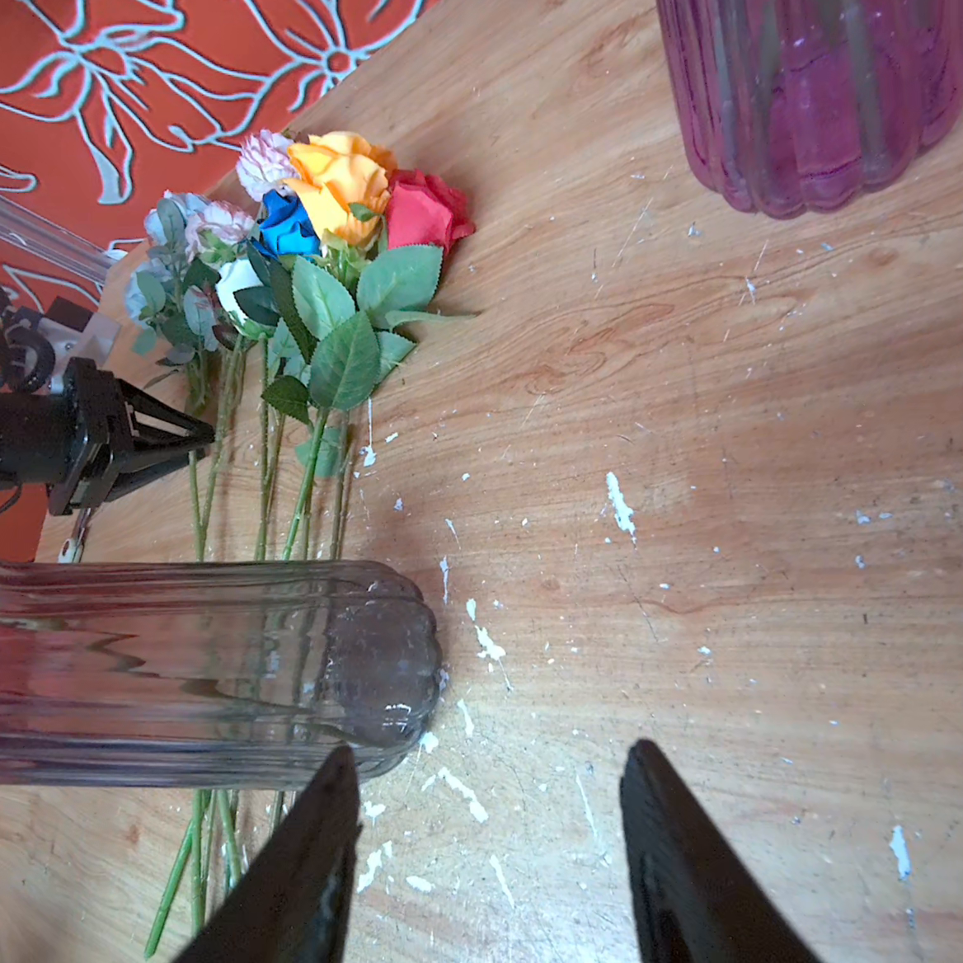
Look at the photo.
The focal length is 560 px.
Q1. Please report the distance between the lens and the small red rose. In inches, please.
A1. 13.0

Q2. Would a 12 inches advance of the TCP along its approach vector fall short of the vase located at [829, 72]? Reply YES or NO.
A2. NO

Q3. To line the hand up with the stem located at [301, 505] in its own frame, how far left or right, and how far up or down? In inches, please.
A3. left: 4.8 / down: 4.2

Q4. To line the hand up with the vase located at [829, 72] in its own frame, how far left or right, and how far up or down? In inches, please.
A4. right: 4.5 / up: 4.3

